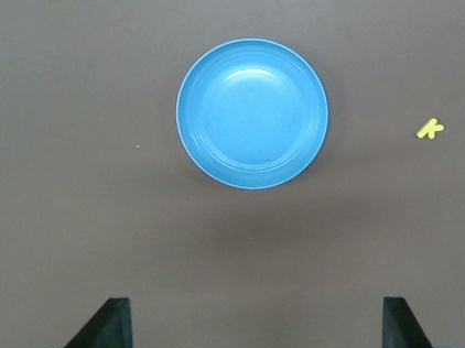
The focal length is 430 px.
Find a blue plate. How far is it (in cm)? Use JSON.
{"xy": [251, 101], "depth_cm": 57.1}
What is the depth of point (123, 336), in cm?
14.4
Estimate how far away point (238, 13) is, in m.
0.556
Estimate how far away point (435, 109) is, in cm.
58.5
